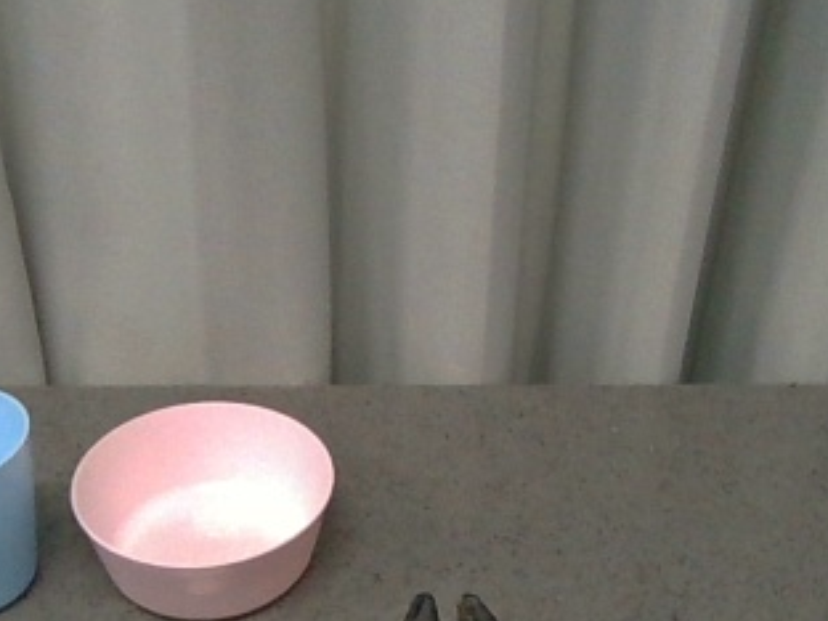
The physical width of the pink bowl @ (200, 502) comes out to 113 mm.
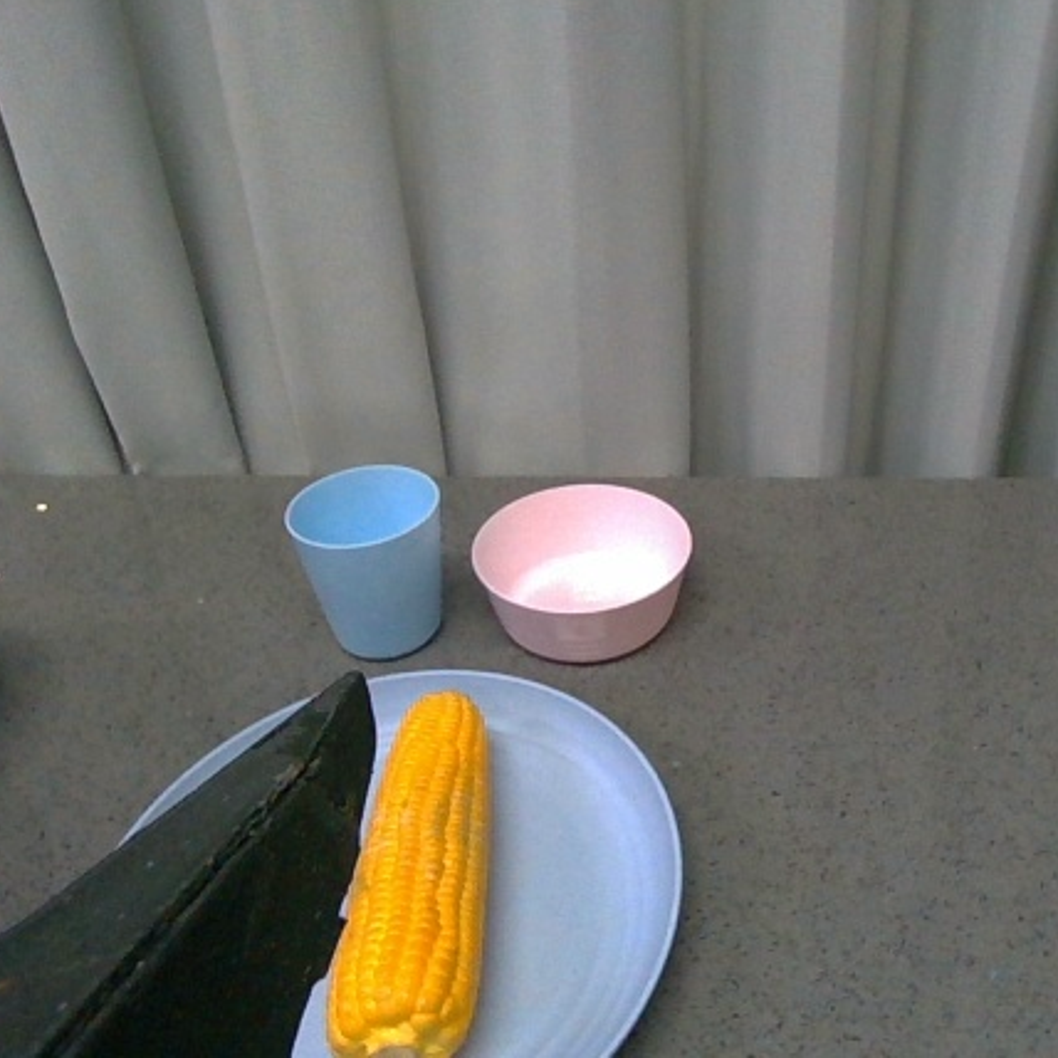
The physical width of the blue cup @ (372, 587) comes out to 66 mm.
